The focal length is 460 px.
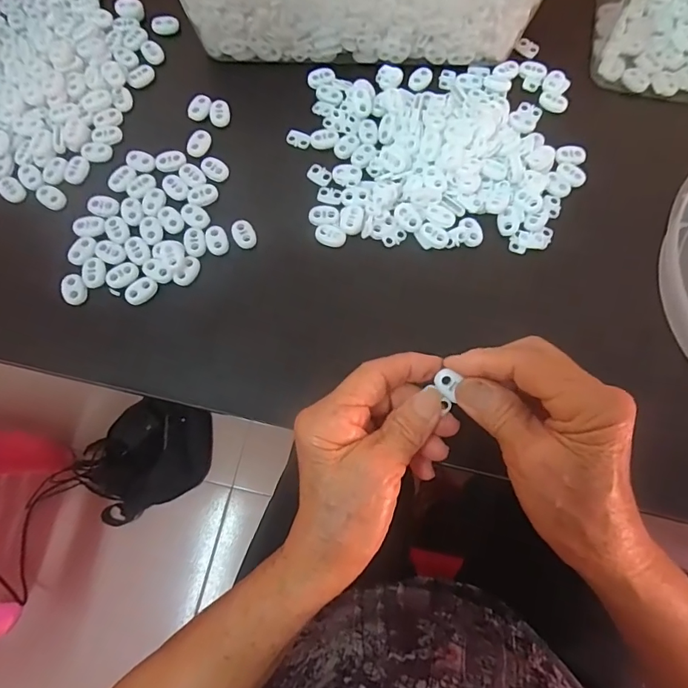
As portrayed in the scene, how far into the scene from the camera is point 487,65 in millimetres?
381

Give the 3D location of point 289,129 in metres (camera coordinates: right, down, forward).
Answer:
(-0.043, -0.168, 0.359)

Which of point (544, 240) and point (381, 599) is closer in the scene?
point (544, 240)

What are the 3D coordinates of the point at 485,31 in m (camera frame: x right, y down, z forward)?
(0.108, -0.239, 0.351)

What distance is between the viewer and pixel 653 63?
14.90 inches

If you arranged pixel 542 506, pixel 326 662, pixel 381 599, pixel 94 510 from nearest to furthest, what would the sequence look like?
pixel 542 506, pixel 326 662, pixel 381 599, pixel 94 510

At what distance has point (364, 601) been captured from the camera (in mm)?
380

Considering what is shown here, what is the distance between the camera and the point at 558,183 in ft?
1.128

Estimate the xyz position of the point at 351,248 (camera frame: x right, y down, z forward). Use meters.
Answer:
(0.006, -0.070, 0.334)

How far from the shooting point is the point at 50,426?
1376 millimetres

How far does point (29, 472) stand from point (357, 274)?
1.076m

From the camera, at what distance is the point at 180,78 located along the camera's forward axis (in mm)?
383

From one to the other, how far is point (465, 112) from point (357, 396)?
253mm

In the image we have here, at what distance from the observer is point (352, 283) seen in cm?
33.4

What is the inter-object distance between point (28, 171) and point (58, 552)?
95.1cm

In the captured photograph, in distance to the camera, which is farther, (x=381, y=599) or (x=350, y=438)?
(x=381, y=599)

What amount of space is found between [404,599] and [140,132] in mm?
430

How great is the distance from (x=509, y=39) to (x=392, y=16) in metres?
0.097

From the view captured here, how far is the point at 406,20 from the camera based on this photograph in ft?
1.118

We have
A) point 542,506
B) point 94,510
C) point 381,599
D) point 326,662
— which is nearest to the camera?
point 542,506

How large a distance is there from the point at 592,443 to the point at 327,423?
0.120m

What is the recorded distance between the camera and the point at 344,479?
219 millimetres
